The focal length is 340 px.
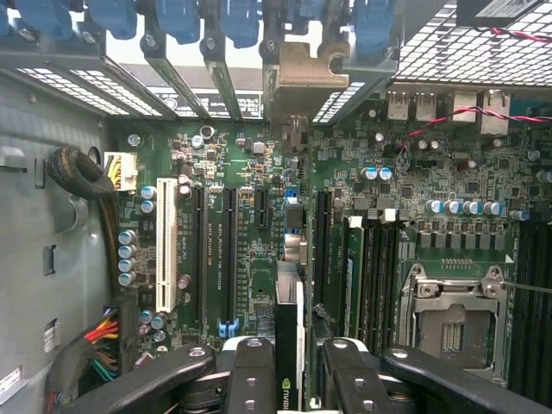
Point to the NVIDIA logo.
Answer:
[285,398]

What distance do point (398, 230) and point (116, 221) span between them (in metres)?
0.185

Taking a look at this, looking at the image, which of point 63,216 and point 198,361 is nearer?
point 198,361

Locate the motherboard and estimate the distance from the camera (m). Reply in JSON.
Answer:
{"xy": [233, 164], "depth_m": 0.226}

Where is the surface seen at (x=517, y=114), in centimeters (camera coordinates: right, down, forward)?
(16.1, -6.4, 22.3)

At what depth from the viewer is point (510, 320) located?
0.239m

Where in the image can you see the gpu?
[287, 323]

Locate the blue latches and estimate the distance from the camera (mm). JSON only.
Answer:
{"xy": [233, 17], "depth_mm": 102}

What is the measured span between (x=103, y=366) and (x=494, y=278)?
0.854 ft

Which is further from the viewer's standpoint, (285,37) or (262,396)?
(285,37)

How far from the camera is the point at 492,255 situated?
235 millimetres

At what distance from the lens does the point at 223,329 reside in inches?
8.63

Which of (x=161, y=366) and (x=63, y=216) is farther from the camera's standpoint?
(x=63, y=216)

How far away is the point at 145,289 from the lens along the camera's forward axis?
0.747 ft

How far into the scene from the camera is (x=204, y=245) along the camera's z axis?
0.227 meters

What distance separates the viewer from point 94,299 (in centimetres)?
21.0

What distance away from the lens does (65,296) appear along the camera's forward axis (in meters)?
0.182

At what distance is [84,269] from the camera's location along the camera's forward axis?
19.8cm

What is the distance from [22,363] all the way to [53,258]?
0.049 m

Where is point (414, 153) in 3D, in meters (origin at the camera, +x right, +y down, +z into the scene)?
(0.093, -0.038, 0.227)

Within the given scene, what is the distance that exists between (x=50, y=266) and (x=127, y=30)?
123mm
